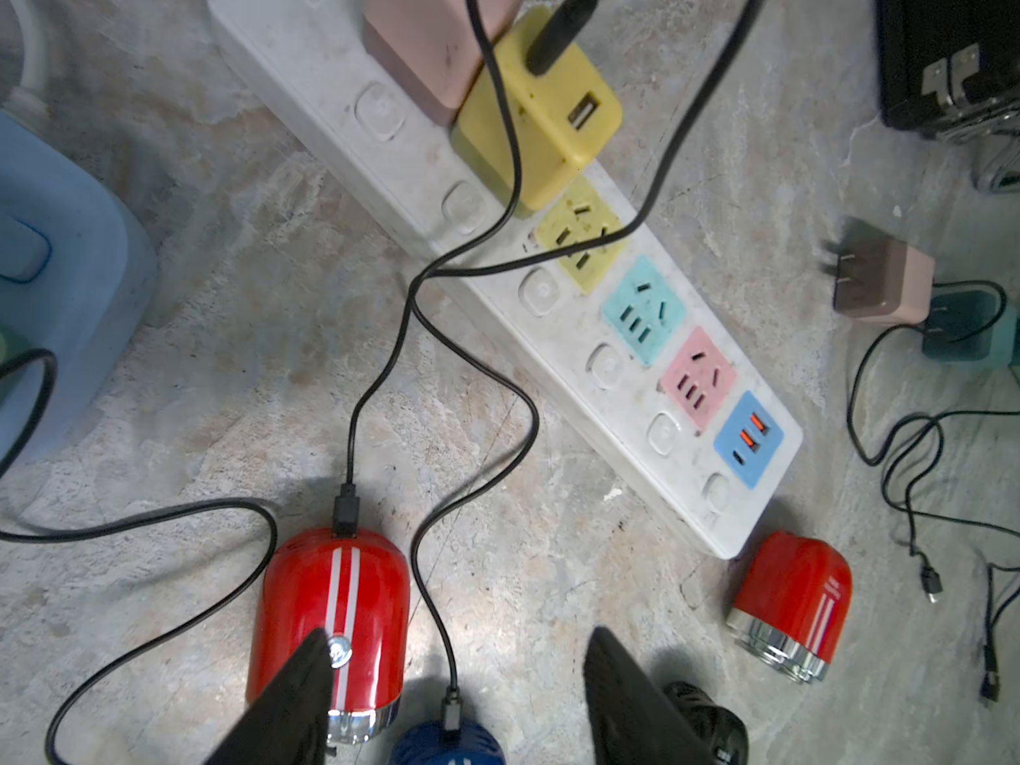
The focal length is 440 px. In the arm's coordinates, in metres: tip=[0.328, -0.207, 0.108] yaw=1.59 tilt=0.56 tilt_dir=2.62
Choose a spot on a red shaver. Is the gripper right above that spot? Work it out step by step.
Red shaver: pixel (334, 591)
Spot straight below the gripper: (390, 520)
Error right in the image ≈ -0.024 m
Error up in the image ≈ -0.014 m
Image right, in the arm's axes = (cos(yaw), sin(yaw)) = (cos(1.59), sin(1.59)) = (-0.019, 1.000)
Image up, in the arm's axes = (-sin(yaw), cos(yaw)) = (-1.000, -0.019)
Move = error right · image right + error up · image up = -0.024 · (-0.019, 1.000) + (-0.014) · (-1.000, -0.019) = (0.014, -0.024) m
New position = tip + move = (0.328, -0.207) + (0.014, -0.024) = (0.342, -0.231) m
Distance to move = √(0.014² + (-0.024)²) = 0.028 m
Lined up (within 0.02 m)? 0.028 ≥ 0.02, so no
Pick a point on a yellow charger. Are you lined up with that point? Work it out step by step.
Yellow charger: pixel (538, 115)
Spot straight below the gripper: (390, 520)
Error right in the image ≈ 0.029 m
Error up in the image ≈ 0.125 m
Image right, in the arm's axes = (cos(yaw), sin(yaw)) = (cos(1.59), sin(1.59)) = (-0.019, 1.000)
Image up, in the arm's axes = (-sin(yaw), cos(yaw)) = (-1.000, -0.019)
Move = error right · image right + error up · image up = 0.029 · (-0.019, 1.000) + 0.125 · (-1.000, -0.019) = (-0.126, 0.027) m
New position = tip + move = (0.328, -0.207) + (-0.126, 0.027) = (0.202, -0.180) m
Distance to move = √((-0.126)² + 0.027²) = 0.129 m
Lined up (within 0.02 m)? 0.129 ≥ 0.02, so no
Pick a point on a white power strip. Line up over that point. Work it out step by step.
White power strip: pixel (383, 154)
Spot straight below the gripper: (390, 520)
Error right in the image ≈ -0.009 m
Error up in the image ≈ 0.130 m
Image right, in the arm's axes = (cos(yaw), sin(yaw)) = (cos(1.59), sin(1.59)) = (-0.019, 1.000)
Image up, in the arm's axes = (-sin(yaw), cos(yaw)) = (-1.000, -0.019)
Move = error right · image right + error up · image up = -0.009 · (-0.019, 1.000) + 0.130 · (-1.000, -0.019) = (-0.130, -0.011) m
New position = tip + move = (0.328, -0.207) + (-0.130, -0.011) = (0.198, -0.218) m
Distance to move = √((-0.130)² + (-0.011)²) = 0.130 m
Lined up to begin with (within 0.02 m)? 0.130 ≥ 0.02, so no
